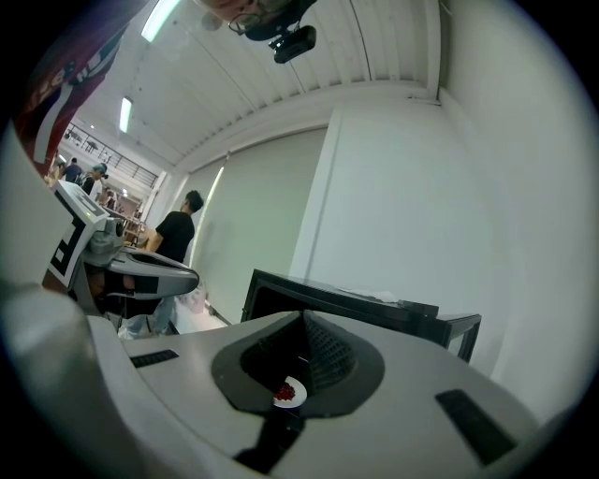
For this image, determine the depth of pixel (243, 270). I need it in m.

1.226 metres.

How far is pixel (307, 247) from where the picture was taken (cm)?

83.8 centimetres.

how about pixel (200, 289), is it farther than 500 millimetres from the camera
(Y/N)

Y.

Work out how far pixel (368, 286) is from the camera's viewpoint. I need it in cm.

63.7 centimetres.

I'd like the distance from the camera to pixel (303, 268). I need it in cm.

79.7 centimetres.

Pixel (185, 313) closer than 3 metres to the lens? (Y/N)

Y.

